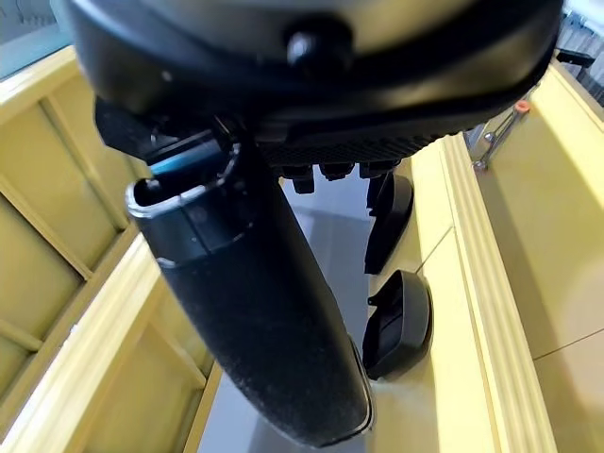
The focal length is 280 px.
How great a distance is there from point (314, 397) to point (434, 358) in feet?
1.123

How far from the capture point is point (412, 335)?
13.75 inches

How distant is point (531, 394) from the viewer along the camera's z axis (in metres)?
0.246

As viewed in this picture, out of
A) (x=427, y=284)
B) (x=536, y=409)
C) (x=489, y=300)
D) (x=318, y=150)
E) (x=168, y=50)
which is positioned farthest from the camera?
(x=427, y=284)

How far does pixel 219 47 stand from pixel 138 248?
0.332m

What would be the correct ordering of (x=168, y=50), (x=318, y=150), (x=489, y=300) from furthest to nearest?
(x=489, y=300)
(x=318, y=150)
(x=168, y=50)

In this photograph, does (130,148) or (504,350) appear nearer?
(130,148)

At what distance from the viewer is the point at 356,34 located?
4.3 cm

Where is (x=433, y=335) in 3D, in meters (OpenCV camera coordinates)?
(0.168, 0.127, 0.364)

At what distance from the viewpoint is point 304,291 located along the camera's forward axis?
61 millimetres

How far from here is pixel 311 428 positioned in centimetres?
7.4

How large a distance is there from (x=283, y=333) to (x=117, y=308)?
0.287m

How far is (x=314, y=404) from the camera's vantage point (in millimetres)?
71

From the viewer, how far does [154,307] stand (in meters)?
0.301

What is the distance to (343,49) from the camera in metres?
0.044

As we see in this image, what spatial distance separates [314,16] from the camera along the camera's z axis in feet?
0.143

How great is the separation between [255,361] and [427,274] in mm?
407

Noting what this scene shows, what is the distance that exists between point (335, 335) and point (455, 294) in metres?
0.315

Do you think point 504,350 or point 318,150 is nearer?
point 318,150

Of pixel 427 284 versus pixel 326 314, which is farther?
pixel 427 284

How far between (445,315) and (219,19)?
0.375 m

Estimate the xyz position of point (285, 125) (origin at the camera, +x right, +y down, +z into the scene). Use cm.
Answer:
(-0.3, -2.1, 5.3)

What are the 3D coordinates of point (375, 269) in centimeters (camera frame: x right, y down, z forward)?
(18.1, 8.2, 70.2)
